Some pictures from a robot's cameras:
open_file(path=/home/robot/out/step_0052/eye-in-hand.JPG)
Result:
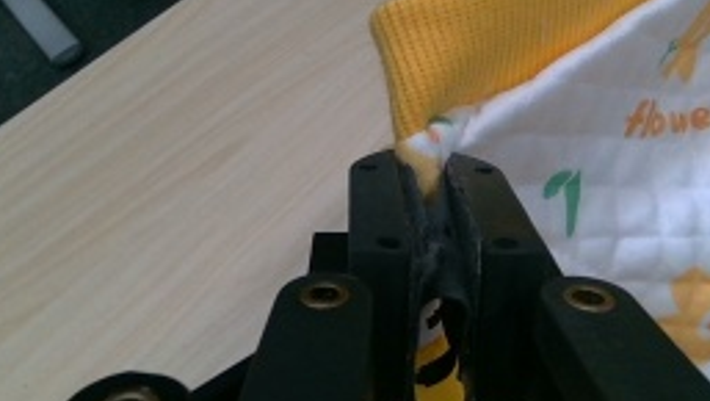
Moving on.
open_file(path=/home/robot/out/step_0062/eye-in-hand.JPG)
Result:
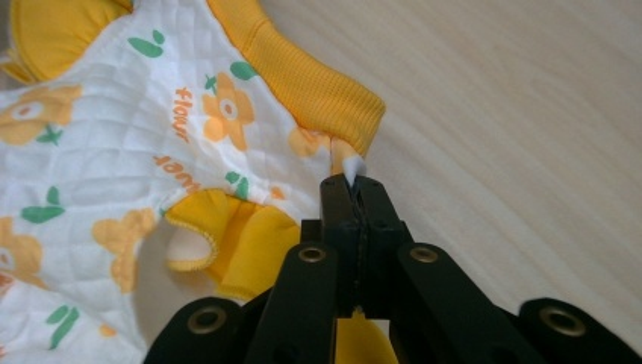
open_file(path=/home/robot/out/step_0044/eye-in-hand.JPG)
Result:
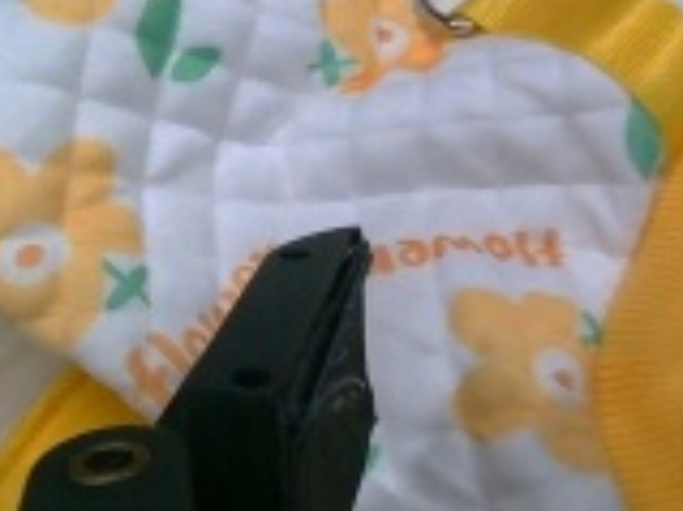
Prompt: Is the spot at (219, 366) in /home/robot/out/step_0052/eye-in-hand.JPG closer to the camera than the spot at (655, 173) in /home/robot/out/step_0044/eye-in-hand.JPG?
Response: Nope

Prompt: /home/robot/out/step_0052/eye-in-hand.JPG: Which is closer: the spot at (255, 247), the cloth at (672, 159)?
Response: cloth at (672, 159)

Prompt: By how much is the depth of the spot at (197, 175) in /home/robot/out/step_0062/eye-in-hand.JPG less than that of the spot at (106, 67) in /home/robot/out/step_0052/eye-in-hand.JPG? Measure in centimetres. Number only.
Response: 25.5

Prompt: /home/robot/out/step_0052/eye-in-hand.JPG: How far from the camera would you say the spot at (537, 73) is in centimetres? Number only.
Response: 10.9

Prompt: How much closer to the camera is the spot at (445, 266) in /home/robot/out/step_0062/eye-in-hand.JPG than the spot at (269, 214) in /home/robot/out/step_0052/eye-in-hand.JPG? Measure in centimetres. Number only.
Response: 21.9

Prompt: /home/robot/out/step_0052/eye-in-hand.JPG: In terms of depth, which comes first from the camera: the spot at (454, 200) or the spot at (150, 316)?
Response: spot at (454, 200)

